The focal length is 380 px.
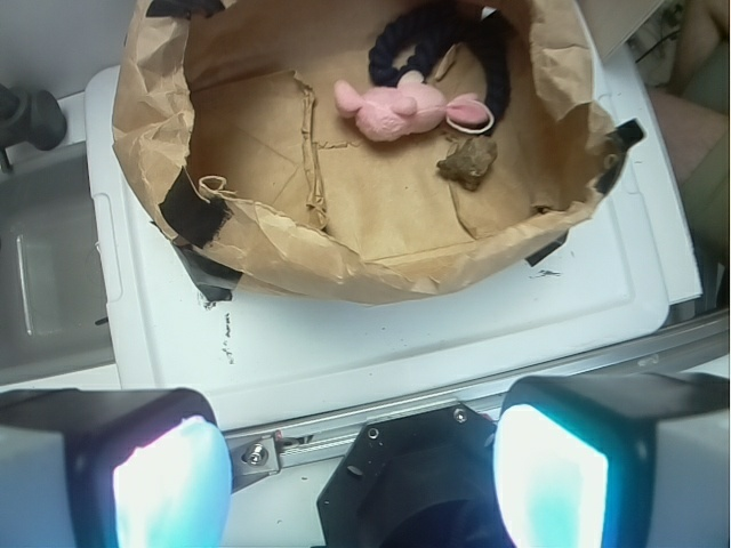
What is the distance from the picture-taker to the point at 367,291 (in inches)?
6.06

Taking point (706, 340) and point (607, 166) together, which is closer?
point (607, 166)

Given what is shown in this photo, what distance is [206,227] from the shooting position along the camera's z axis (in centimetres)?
16.0

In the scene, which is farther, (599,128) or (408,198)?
(408,198)

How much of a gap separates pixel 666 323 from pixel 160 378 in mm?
379

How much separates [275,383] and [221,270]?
96 millimetres

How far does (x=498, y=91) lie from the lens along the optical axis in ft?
0.867

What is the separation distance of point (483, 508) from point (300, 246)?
0.159m

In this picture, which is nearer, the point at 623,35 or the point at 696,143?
the point at 623,35

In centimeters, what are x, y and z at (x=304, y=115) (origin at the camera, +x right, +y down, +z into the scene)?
(-3.2, -12.2, 27.7)

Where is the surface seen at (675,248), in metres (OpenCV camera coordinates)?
(0.255, -0.024, 0.272)

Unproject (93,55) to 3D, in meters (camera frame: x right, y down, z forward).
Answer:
(-0.200, -0.177, 0.274)

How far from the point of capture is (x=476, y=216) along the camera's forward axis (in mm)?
271

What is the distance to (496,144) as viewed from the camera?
273mm

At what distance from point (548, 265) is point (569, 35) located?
0.495 feet

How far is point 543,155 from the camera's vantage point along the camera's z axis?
26.1cm

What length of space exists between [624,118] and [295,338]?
310 millimetres

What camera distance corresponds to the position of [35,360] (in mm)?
302

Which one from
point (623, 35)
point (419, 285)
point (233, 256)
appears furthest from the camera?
point (623, 35)

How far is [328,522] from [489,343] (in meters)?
0.163

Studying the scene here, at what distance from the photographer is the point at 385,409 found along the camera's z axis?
26.1 cm

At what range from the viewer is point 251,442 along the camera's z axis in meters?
0.253

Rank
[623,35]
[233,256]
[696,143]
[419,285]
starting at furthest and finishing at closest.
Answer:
1. [696,143]
2. [623,35]
3. [233,256]
4. [419,285]
